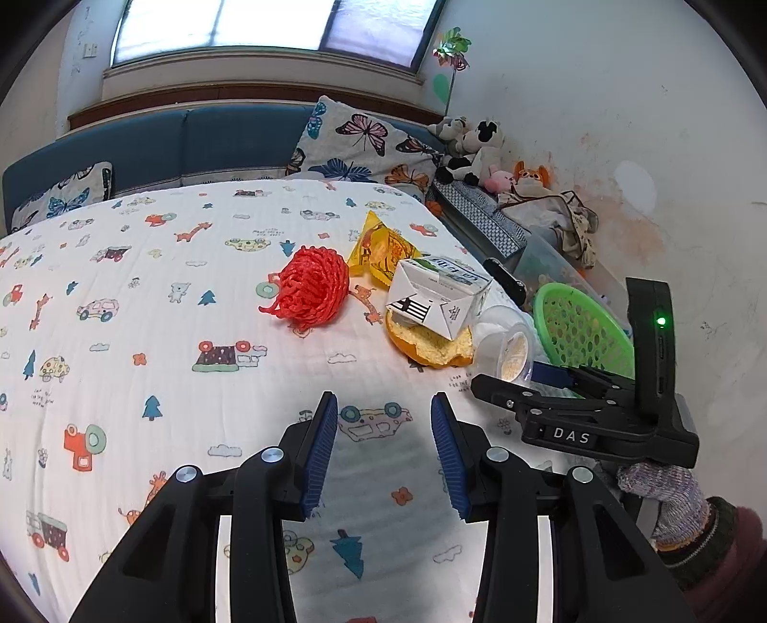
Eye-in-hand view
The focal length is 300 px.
1. Kindly provide the distance between the yellow snack packet at pixel column 379, row 247 and the red fringed tuft at pixel column 312, row 282. I need it in centimeters. No need to be exact. Answer in JSON.
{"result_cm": 10}
2. Give me the width of the red fringed tuft at pixel column 312, row 282, please. I need it in centimeters. No need to be exact. Answer in JSON.
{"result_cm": 5}
3. How far would I have to move to get from the cartoon-print quilted bedspread at pixel column 142, row 360 to the round green perforated plastic basket at pixel column 579, row 334 in a straight line? I need it in centimeters. No need to be exact. Answer in JSON.
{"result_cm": 63}
4. Please tell me the depth of the red fringed tuft at pixel column 312, row 282 as seen from the camera. I need it in centimeters. No need to be exact. Answer in JSON.
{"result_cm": 21}
5. Nearer to camera: the yellow snack packet at pixel column 379, row 247, or the cartoon-print quilted bedspread at pixel column 142, row 360? Answer in JSON.
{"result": "cartoon-print quilted bedspread"}
